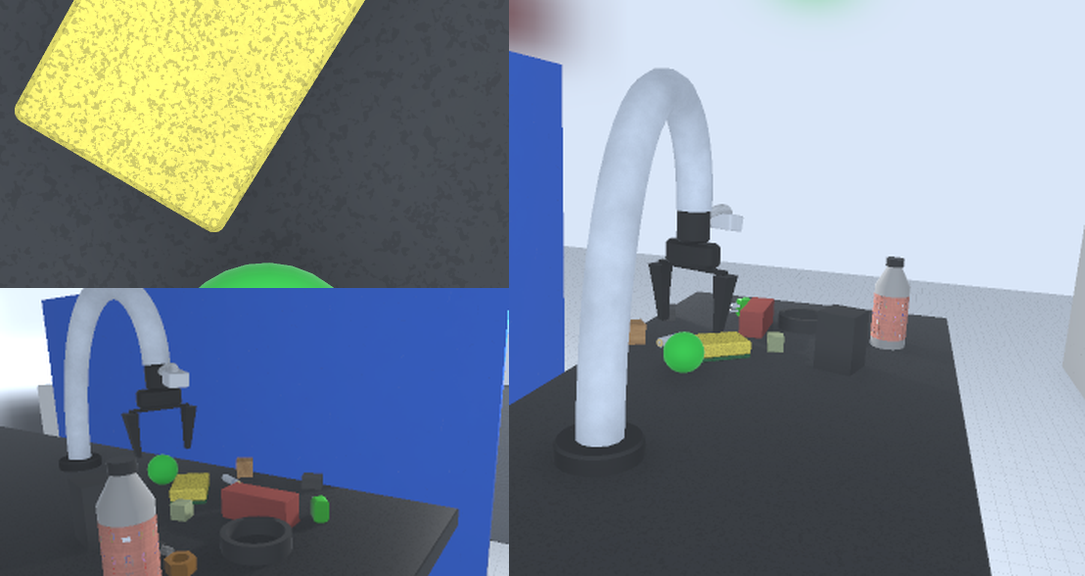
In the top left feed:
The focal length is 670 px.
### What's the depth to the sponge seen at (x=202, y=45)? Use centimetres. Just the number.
16.3

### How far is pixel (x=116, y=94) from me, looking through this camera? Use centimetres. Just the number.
16.5

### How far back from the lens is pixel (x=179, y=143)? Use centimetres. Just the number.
16.7

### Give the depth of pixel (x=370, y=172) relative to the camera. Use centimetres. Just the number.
19.4

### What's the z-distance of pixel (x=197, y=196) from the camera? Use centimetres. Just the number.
16.9

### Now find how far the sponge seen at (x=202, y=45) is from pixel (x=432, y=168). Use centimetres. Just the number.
7.7

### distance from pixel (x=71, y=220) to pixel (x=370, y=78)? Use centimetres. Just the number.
9.6

